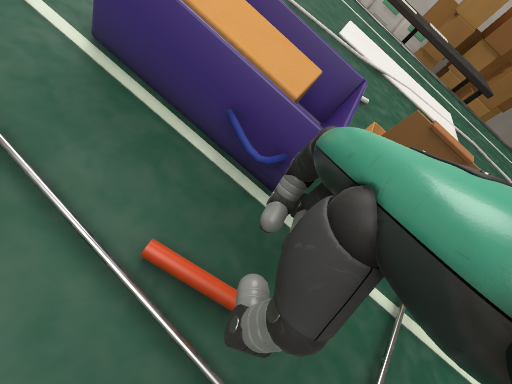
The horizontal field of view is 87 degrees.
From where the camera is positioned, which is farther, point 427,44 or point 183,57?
point 427,44

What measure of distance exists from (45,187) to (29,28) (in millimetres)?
240

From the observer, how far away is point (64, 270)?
0.230 meters

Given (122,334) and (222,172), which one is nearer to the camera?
(122,334)

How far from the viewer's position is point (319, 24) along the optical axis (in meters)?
0.925

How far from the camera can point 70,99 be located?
1.033 ft

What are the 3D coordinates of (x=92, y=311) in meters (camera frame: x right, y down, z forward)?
(-0.137, 0.100, 0.226)

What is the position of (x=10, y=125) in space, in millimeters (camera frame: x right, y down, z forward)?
(-243, -66, 267)

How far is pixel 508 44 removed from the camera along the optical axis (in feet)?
12.215

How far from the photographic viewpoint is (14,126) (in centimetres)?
26.8

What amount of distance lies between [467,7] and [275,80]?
4.914 m

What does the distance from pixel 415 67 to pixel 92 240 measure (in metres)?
1.771

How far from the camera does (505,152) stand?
1567mm

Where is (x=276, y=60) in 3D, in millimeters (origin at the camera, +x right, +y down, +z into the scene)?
(29, -188, 386)

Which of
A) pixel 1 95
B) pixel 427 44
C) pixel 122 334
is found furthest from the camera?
pixel 427 44

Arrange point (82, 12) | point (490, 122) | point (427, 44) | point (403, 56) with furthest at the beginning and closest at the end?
1. point (490, 122)
2. point (427, 44)
3. point (403, 56)
4. point (82, 12)

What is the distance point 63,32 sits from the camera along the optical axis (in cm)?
35.6

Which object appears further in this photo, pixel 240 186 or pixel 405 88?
pixel 405 88

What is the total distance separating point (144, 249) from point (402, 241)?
0.235 m

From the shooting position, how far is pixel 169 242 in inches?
11.36

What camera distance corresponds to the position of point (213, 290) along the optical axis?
10.50 inches

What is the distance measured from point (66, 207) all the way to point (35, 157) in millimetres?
69

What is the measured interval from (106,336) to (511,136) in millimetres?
7646
